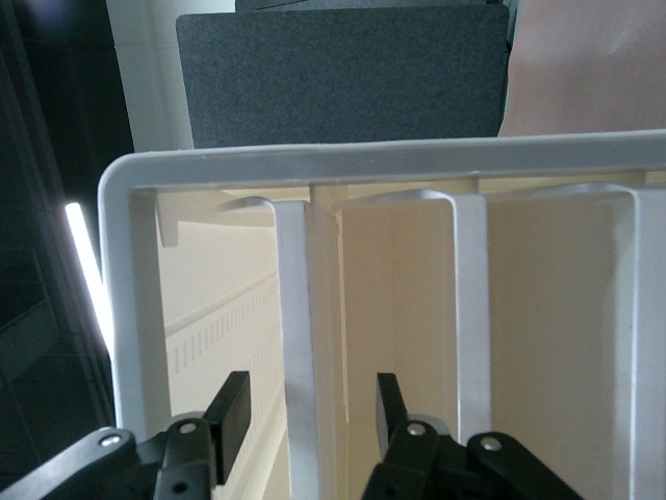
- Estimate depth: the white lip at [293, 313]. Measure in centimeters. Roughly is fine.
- 15 cm.
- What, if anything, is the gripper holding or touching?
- It does not appear to be holding anything
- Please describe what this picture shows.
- A black two-fingered gripper is positioned in front of a pale plastic unit with empty-looking compartments, with a dark grey panel and a pinkish surface beyond it and a bright strip light to the left.
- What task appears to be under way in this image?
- Possibly reaching into a compartmented unit; the exact task is unclear
